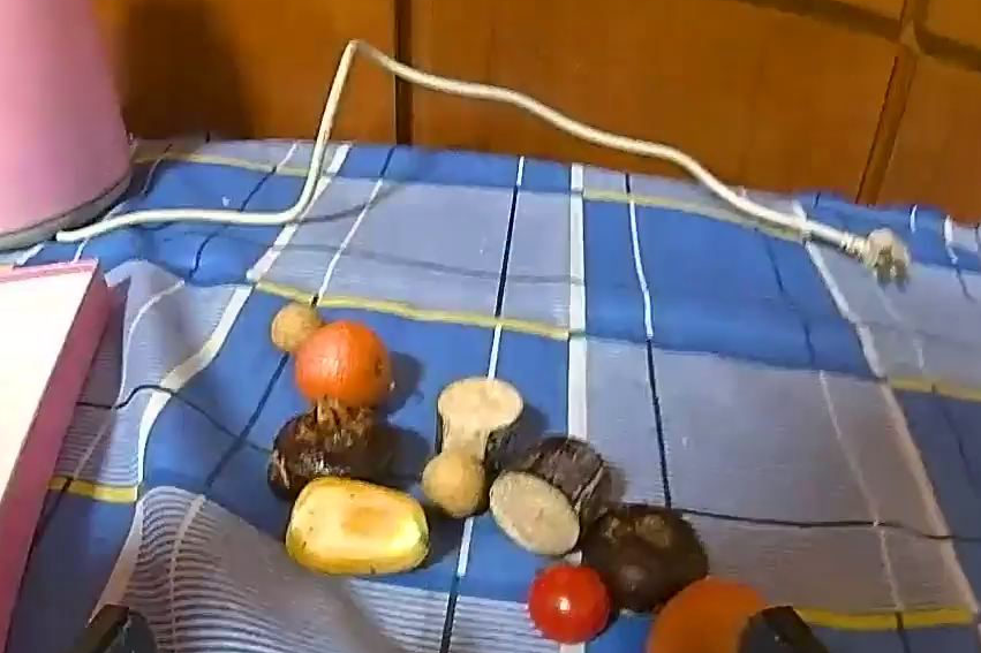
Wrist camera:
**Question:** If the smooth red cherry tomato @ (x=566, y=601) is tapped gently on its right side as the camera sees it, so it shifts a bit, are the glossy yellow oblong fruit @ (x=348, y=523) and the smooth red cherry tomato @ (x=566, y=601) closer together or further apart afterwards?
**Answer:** closer together

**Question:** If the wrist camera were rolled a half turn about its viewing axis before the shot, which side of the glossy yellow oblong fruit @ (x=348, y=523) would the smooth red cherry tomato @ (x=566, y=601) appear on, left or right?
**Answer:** left

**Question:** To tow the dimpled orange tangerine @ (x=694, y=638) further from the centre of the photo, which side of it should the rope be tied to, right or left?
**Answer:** right

